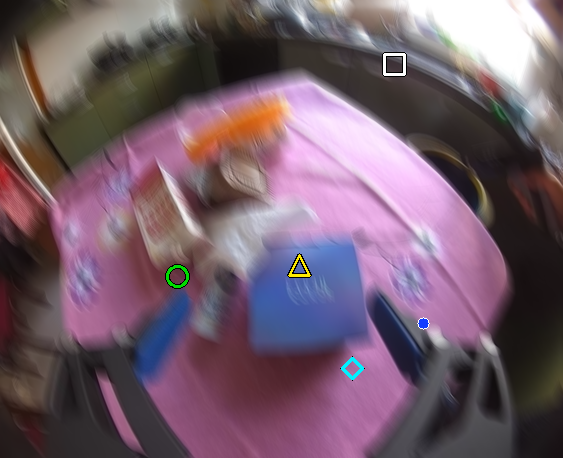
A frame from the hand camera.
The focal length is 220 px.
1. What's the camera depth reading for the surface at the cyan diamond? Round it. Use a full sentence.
Seen from the camera, the surface at the cyan diamond lies at a depth of 15 cm.
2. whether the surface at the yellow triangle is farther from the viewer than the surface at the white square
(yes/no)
no
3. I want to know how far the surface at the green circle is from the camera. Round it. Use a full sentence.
Measured from the camera, the surface at the green circle is 20 cm away.
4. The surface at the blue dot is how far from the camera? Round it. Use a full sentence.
The scene depth at the surface at the blue dot is 16 cm.
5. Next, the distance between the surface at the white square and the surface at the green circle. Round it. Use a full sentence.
The estimated distance from the surface at the green circle to the surface at the white square is 83 cm.
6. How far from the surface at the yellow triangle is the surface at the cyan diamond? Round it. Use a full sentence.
distance from the surface at the cyan diamond to the surface at the yellow triangle is roughly 11 cm
